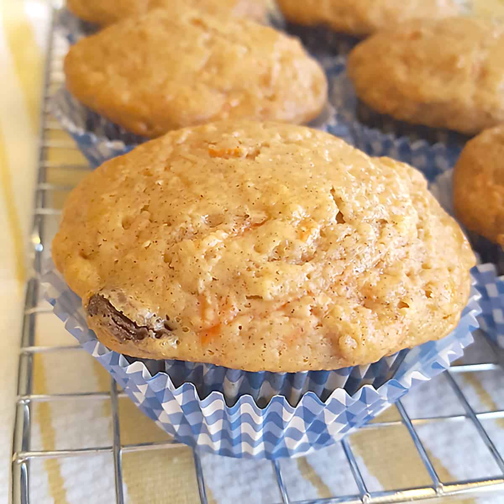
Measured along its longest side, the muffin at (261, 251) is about 3 inches.
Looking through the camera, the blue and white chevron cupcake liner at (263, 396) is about 6 inches away.
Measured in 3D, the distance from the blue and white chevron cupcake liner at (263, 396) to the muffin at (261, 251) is 1 inch.
